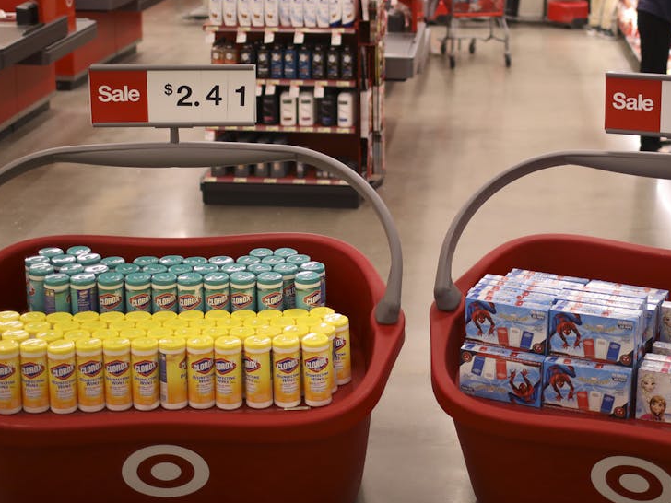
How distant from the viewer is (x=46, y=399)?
415 centimetres

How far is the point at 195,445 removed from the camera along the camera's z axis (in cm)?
408

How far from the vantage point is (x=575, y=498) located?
4.16 m

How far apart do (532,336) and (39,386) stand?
1.57 meters

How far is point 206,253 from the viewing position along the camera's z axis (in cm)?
494

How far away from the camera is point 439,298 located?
4338 mm

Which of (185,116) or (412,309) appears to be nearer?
(185,116)

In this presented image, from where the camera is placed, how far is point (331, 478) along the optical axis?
4.23 metres

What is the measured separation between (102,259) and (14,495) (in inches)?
38.0

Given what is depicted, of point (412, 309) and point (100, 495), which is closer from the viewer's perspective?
point (100, 495)

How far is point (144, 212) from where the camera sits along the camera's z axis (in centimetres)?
812

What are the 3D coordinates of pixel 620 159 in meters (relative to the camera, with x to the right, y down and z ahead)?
(0.91, -0.29, 4.06)

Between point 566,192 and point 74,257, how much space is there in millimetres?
4452

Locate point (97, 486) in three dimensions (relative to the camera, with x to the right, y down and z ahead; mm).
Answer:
(-761, 753, 4215)

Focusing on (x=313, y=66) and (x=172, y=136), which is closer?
(x=172, y=136)

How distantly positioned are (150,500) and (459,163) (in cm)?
529

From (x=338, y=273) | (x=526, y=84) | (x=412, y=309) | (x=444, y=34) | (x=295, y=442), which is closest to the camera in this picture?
(x=295, y=442)

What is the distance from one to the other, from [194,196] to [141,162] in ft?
14.1

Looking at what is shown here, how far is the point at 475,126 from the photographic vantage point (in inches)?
404

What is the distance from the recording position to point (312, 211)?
8.10 metres

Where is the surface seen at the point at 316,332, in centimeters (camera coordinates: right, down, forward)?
(-6, 26, 416)

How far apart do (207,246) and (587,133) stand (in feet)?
18.9

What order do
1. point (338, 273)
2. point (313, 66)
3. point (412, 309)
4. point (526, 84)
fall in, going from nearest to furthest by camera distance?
point (338, 273), point (412, 309), point (313, 66), point (526, 84)
